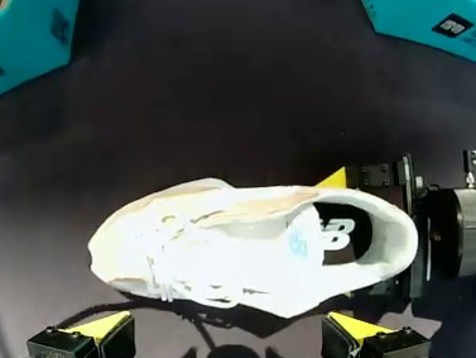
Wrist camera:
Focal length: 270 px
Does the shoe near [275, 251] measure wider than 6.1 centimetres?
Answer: yes
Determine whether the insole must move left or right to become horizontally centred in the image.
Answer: left
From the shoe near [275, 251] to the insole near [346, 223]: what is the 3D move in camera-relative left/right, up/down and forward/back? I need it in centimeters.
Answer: right: 7.5; up: 1.8; forward: 4.5
